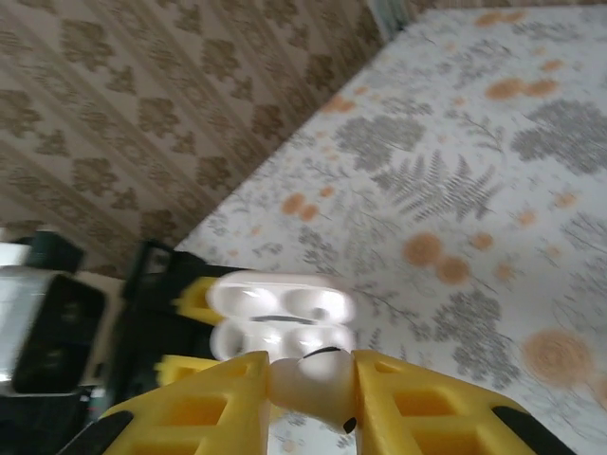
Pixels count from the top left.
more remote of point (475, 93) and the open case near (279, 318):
point (475, 93)
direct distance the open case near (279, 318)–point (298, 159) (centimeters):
46.6
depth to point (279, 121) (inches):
28.3
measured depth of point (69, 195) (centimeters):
59.1
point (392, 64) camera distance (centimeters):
62.0
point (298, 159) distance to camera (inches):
23.5
